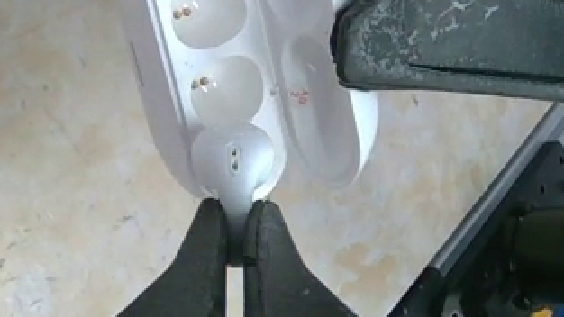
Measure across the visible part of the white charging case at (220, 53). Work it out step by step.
Actual span ≈ 3.9 cm
Opposite edges: (137, 72), (329, 30)
Apparent span = √((329 - 137)² + (72 - 30)²) = 197 px
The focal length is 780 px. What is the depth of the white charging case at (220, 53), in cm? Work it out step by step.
Depth = focal length × actual span / apparent span = 780 × 3.9 / 197 = 15.4 cm
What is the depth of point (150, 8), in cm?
15.2
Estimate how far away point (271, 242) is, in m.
0.12
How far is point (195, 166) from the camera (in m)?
0.15
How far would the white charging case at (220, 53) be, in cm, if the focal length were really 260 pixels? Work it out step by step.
Depth = focal length × actual span / apparent span = 260 × 3.9 / 197 = 5.1 cm
